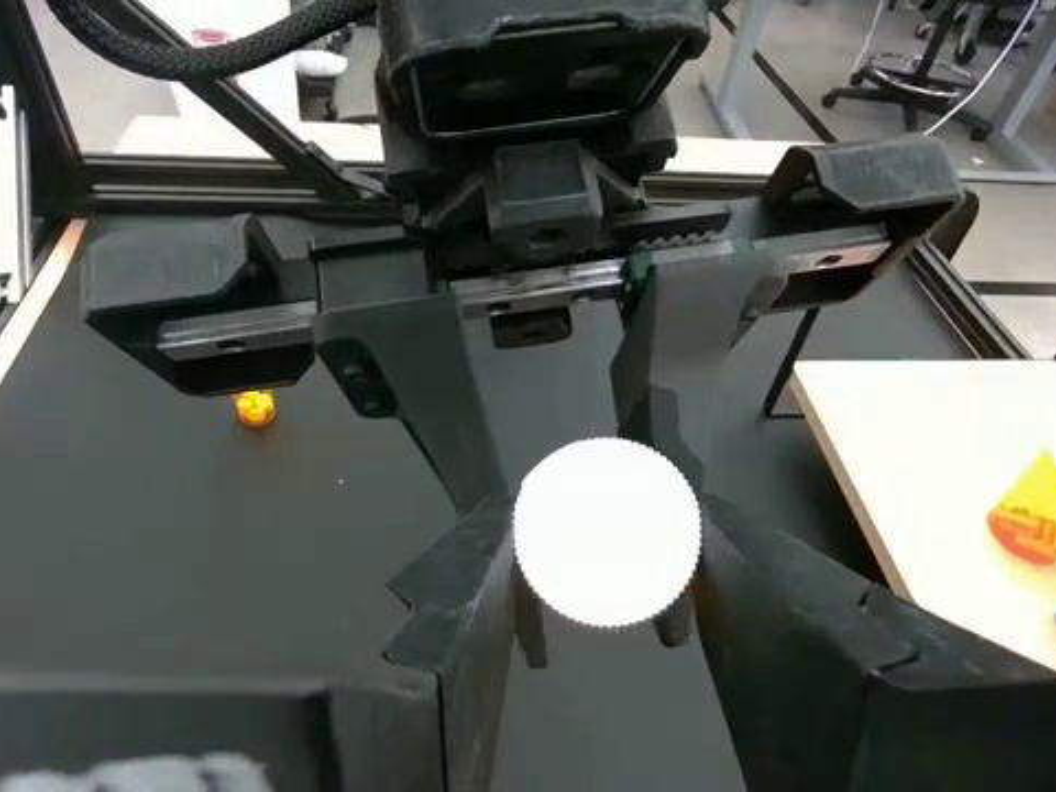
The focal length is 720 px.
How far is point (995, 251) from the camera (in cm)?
226.0
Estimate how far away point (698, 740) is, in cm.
33.2
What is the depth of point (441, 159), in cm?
14.4
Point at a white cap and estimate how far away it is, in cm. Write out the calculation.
Location: (606, 518)
Edges: (607, 438), (607, 628)
Size in pixels = 628 - 438 = 190 px
Actual size ~ 2.6 cm
Depth = focal length * actual size / size in pixels = 720 * 2.6 / 190 = 9.9 cm
